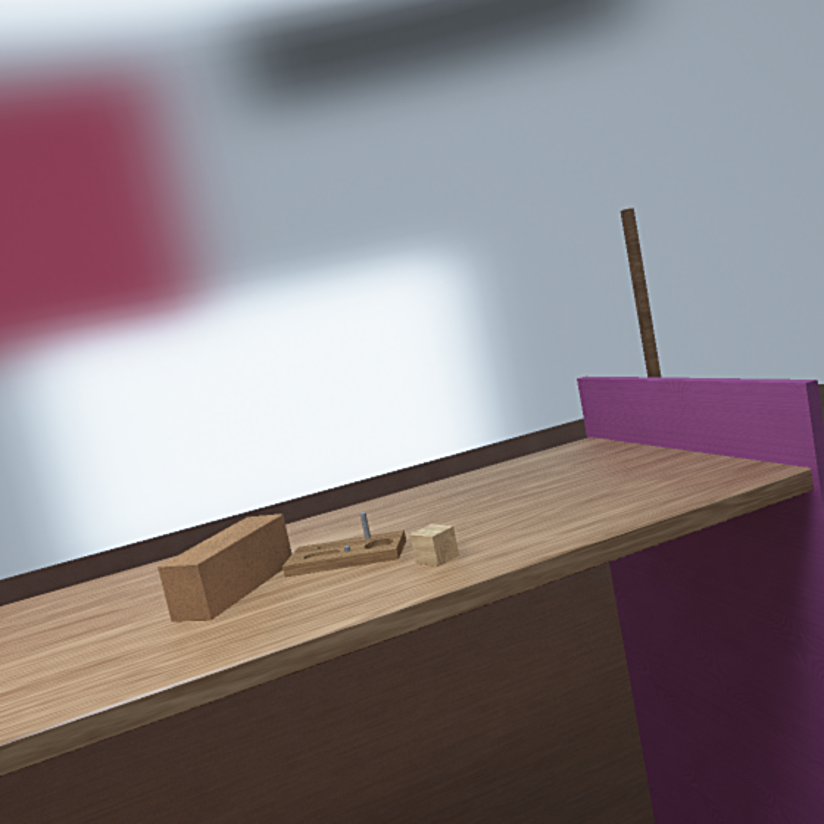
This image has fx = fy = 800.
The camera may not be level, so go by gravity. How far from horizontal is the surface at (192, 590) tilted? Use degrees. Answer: 90
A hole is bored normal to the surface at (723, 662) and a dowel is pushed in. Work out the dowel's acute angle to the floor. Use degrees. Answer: 0
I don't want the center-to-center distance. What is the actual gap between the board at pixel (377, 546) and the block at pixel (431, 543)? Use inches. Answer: 1.4
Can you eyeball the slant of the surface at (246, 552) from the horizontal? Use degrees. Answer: 90
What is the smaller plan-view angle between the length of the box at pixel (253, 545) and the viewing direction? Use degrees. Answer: 25
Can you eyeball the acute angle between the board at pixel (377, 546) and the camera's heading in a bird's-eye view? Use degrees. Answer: 81
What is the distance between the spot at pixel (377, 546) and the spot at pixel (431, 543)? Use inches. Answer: 5.0
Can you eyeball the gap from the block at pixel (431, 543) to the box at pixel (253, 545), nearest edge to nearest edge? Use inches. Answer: 7.7
